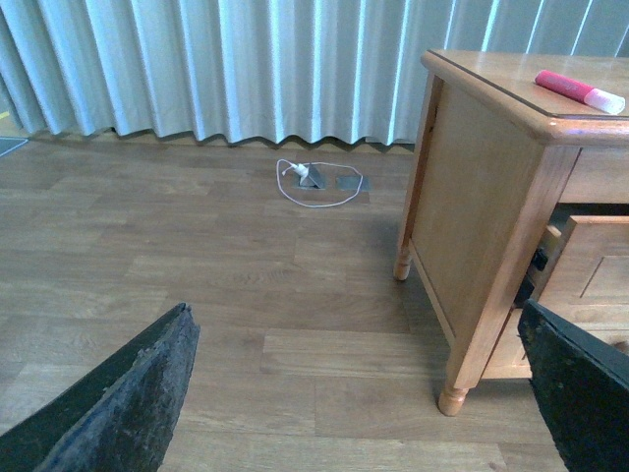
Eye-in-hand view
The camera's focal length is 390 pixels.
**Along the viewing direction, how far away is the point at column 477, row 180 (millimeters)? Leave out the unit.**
532

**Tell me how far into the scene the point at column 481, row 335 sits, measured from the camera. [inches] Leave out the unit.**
21.4

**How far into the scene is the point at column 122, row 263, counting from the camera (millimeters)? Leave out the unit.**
1012

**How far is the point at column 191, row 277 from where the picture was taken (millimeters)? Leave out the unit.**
973

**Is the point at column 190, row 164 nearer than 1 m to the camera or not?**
No.

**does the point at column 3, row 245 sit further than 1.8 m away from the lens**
No.

